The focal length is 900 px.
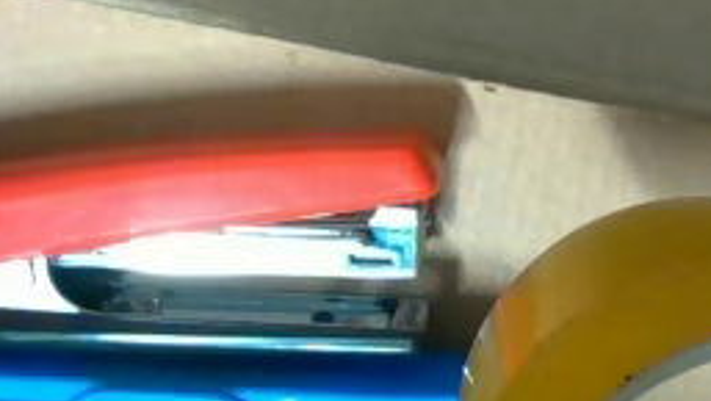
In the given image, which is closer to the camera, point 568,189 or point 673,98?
point 673,98

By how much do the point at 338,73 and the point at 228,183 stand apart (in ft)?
0.10

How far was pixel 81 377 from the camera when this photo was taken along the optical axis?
0.17 metres

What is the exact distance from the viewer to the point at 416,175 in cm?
15.8

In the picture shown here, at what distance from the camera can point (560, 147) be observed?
0.17m

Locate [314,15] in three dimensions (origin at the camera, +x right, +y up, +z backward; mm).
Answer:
(-3, 15, -74)

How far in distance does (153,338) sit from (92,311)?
0.01 metres

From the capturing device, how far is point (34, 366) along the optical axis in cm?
17.3

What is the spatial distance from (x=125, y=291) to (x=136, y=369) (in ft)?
0.05

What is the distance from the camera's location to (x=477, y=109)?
0.17 meters

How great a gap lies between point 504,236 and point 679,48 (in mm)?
104

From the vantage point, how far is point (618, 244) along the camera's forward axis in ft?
0.32

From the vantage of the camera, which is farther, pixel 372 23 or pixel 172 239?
pixel 172 239

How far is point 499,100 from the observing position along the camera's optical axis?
166 millimetres

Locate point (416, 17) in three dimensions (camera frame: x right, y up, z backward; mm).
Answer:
(5, 15, -73)

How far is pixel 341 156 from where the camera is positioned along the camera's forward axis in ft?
0.52

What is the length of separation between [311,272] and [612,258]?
0.08 m

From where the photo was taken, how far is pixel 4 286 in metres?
0.18

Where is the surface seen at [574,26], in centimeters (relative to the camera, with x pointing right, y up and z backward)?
(1.8, 1.4, -7.2)

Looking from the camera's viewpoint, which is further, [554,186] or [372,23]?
[554,186]

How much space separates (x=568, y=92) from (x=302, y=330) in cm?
10.8
